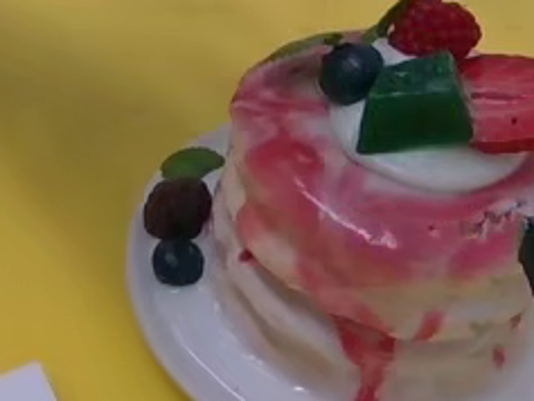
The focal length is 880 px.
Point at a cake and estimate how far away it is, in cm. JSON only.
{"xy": [393, 156], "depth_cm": 19.3}
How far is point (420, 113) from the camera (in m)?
0.19
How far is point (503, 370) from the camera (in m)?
0.22
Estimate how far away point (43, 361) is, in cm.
23.9
